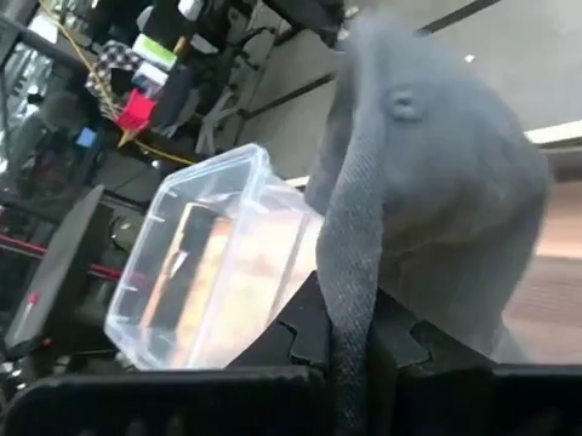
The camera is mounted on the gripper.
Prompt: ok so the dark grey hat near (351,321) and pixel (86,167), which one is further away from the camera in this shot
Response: pixel (86,167)

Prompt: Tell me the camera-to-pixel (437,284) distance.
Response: 12.2 centimetres

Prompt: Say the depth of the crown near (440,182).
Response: 10.1 centimetres

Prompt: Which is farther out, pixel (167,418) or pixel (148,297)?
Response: pixel (148,297)

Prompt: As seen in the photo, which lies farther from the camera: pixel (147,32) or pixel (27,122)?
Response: pixel (27,122)

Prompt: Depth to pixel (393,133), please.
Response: 9.7 centimetres

